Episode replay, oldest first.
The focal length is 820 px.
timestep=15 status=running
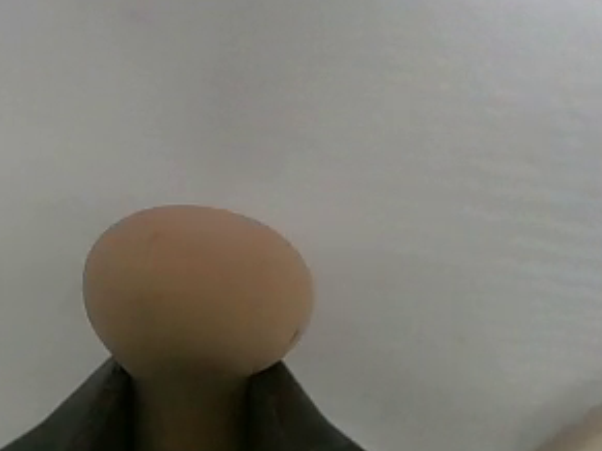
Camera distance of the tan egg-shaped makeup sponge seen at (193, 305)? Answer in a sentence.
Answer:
Relative to the camera, the tan egg-shaped makeup sponge seen at (193, 305) sits at a depth of 131mm.
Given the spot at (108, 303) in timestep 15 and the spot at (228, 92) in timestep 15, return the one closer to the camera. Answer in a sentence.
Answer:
Weighing the spot at (108, 303) in timestep 15 against the spot at (228, 92) in timestep 15 for camera distance, the nearer is the spot at (108, 303) in timestep 15.
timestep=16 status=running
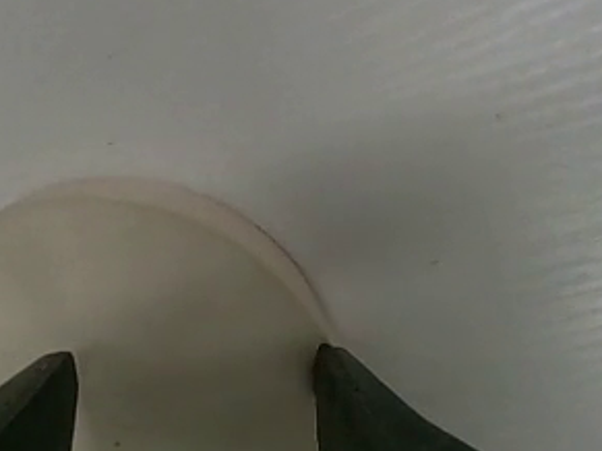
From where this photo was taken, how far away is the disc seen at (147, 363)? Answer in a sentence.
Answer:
The depth of the disc seen at (147, 363) is 162mm.
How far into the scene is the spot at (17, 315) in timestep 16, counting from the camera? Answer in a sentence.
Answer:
The distance from the camera to the spot at (17, 315) in timestep 16 is 166mm.
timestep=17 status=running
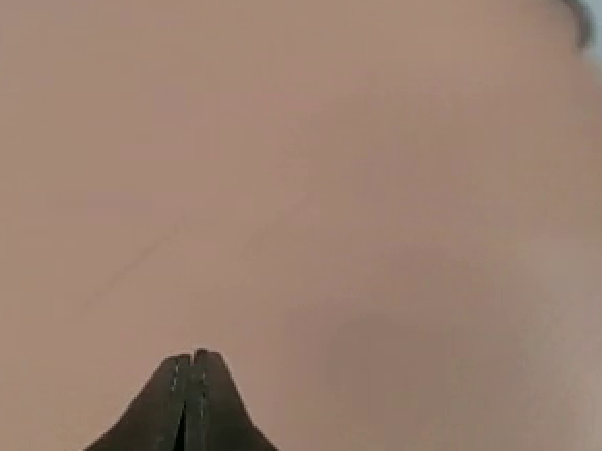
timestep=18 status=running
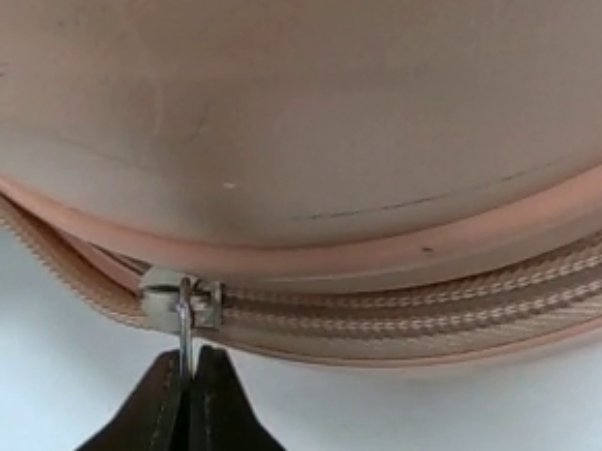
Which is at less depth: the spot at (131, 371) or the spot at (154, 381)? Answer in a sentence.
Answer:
Comparing the spot at (131, 371) and the spot at (154, 381), the smaller distance from the camera belongs to the spot at (154, 381).
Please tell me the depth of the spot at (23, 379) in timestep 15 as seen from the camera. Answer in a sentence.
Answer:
Along the camera's viewing axis, the spot at (23, 379) in timestep 15 is 219mm out.
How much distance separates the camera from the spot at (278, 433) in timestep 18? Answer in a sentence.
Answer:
The spot at (278, 433) in timestep 18 has a depth from the camera of 236mm.
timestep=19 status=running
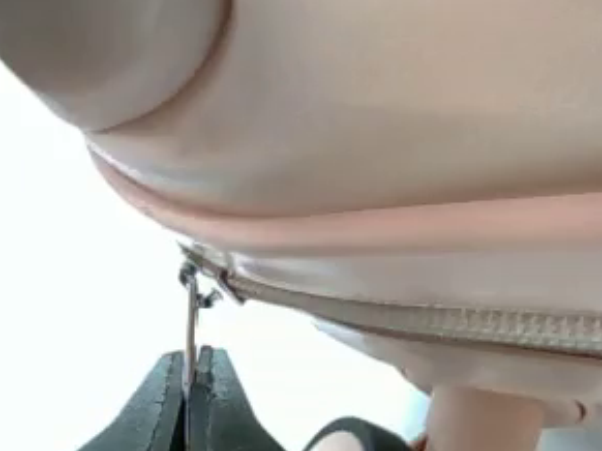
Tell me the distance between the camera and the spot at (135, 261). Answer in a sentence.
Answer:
The distance from the camera to the spot at (135, 261) comes out to 367mm.
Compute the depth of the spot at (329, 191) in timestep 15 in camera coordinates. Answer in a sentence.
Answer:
From the look of it, the spot at (329, 191) in timestep 15 is 204mm from the camera.
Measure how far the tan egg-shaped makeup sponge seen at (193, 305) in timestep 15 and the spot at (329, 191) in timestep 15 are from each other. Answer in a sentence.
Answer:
The distance from the tan egg-shaped makeup sponge seen at (193, 305) in timestep 15 to the spot at (329, 191) in timestep 15 is 79mm.
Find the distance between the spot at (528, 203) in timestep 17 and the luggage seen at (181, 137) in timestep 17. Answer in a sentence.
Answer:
The spot at (528, 203) in timestep 17 and the luggage seen at (181, 137) in timestep 17 are 112mm apart.
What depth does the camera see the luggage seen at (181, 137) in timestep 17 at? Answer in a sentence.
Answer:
The depth at the luggage seen at (181, 137) in timestep 17 is 265mm.
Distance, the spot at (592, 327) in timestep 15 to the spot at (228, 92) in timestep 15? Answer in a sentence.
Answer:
The distance of the spot at (592, 327) in timestep 15 from the spot at (228, 92) in timestep 15 is about 104mm.
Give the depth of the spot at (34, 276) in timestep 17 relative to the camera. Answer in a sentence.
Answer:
In camera coordinates, the spot at (34, 276) in timestep 17 has a depth of 259mm.
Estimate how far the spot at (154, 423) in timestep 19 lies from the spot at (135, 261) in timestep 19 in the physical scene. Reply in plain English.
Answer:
Straight-line distance, the spot at (135, 261) in timestep 19 to the spot at (154, 423) in timestep 19: 269mm.
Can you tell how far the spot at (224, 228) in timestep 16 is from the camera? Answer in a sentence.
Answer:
The z-distance from the camera to the spot at (224, 228) in timestep 16 is 154mm.
